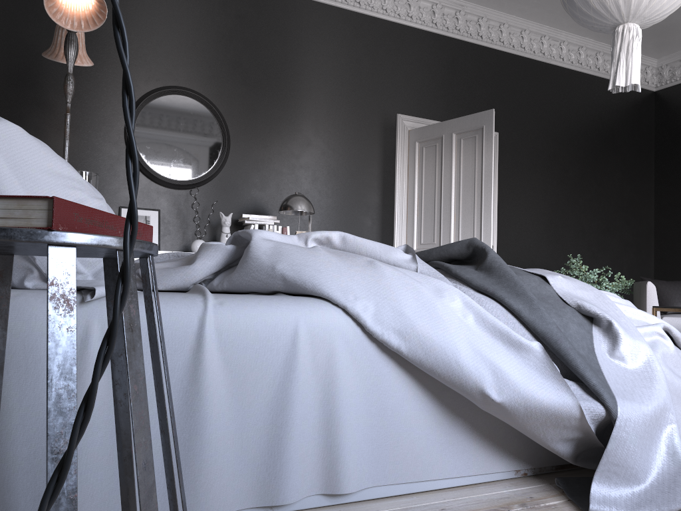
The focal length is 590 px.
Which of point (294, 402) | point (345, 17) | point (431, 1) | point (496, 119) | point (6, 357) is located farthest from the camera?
point (496, 119)

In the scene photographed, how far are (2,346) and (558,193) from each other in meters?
7.17

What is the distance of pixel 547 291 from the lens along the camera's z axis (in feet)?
6.64

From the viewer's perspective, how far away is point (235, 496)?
4.98 ft

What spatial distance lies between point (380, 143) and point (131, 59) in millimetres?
2541

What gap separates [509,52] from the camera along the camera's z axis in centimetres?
706

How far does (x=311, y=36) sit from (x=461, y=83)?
1.88 metres

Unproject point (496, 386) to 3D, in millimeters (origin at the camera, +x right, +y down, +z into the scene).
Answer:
(443, 338, 1676)

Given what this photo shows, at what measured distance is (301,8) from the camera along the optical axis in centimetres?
586

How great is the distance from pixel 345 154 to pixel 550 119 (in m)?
2.94

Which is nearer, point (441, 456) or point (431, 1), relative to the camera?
point (441, 456)

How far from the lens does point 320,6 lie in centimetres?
596

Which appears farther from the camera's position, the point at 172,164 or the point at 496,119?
the point at 496,119

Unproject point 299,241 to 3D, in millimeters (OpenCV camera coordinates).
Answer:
(-145, -90, 2097)

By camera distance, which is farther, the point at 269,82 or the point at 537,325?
the point at 269,82

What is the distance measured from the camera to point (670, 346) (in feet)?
6.49

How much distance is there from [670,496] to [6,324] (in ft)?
5.51

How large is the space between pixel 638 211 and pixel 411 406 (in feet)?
24.3

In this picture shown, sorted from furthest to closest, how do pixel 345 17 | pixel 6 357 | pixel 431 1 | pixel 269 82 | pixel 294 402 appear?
pixel 431 1, pixel 345 17, pixel 269 82, pixel 294 402, pixel 6 357

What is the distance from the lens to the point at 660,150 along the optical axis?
8.10 meters

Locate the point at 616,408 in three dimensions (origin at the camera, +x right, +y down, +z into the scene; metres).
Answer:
(0.78, 0.40, 1.67)

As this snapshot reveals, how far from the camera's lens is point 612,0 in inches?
133

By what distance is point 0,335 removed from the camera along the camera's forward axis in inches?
43.6
